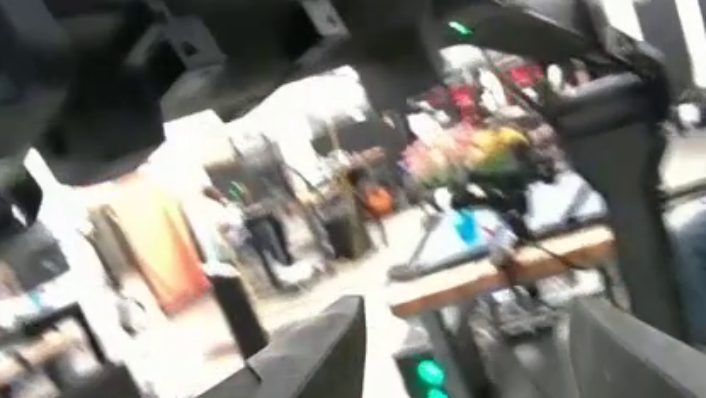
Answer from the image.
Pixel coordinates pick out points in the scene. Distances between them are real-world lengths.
> If I drew a straight line from point (460, 324) to point (535, 341), how long would it be?
~2.7ft
> How long would a straight line from point (339, 206) to point (501, 252) be?
~14.3ft
> Find the distance between point (339, 206) and the camera.
~19.2ft
